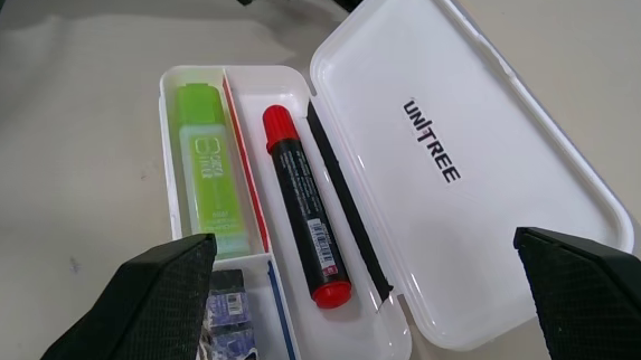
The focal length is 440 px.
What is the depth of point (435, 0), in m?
0.240
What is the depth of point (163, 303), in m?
0.073
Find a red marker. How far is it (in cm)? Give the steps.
Pixel: (305, 209)
Edges: (287, 212), (321, 201)
Span in pixels = √((321 - 287)² + (212 - 201)²) = 36 px
Real span ≈ 1.8 cm
Distance = focal length · real span / span in pixels = 440 · 1.8 / 36 = 22.0 cm
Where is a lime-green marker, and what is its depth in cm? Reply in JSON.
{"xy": [209, 170], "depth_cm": 22.7}
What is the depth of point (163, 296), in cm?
7.3
